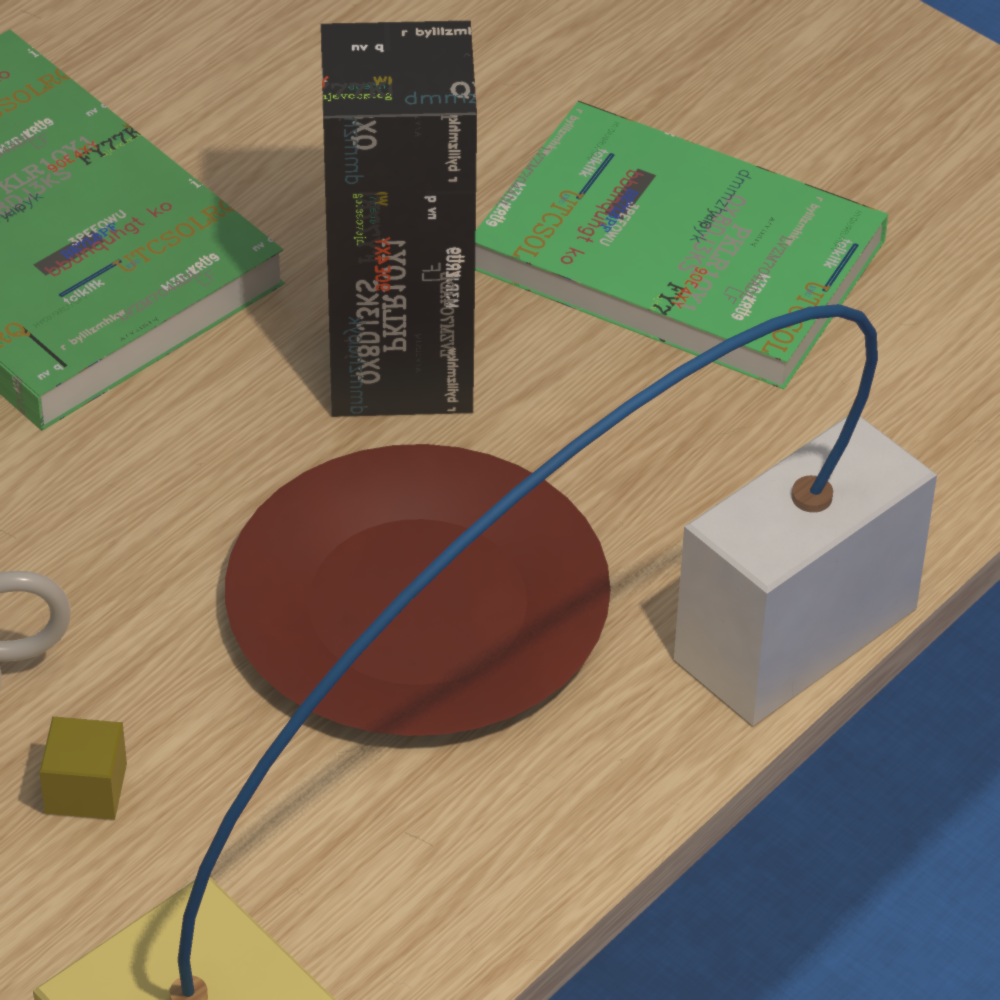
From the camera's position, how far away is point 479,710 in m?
1.718

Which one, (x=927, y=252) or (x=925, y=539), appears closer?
(x=925, y=539)

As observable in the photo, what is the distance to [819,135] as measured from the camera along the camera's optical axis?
2.018 metres

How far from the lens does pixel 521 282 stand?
76.01 inches

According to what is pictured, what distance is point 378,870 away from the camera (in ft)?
5.481

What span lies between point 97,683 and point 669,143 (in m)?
0.469

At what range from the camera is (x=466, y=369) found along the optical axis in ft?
6.049

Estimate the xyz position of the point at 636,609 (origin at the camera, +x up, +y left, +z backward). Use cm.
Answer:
(-5.4, -6.8, -178.0)

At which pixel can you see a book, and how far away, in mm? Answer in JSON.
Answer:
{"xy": [677, 241], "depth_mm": 1928}

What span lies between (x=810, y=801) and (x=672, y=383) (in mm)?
1135

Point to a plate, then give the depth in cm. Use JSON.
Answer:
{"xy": [456, 628], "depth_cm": 176.5}

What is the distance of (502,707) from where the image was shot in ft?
5.638

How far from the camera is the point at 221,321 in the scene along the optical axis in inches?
75.22

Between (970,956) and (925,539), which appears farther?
(970,956)

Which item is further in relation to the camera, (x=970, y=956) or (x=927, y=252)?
(x=970, y=956)

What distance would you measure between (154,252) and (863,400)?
0.453 meters

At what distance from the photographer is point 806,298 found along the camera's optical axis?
6.232 feet

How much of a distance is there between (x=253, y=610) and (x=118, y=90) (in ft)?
1.339

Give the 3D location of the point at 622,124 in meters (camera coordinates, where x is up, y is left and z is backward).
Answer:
(0.208, -0.068, -1.990)
